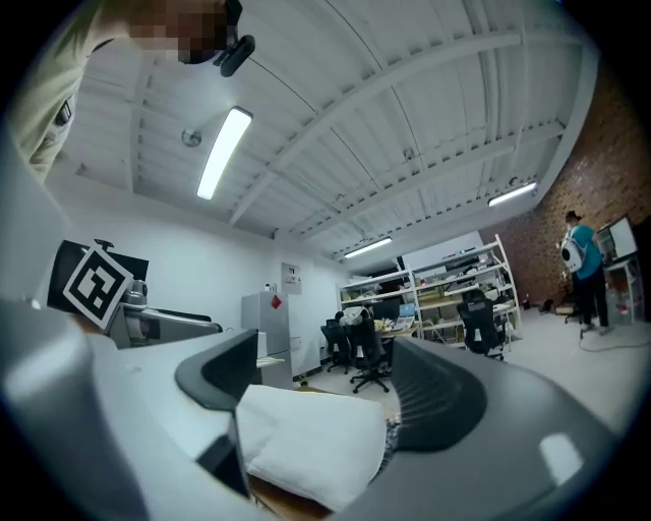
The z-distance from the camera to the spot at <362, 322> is 168.6 cm.
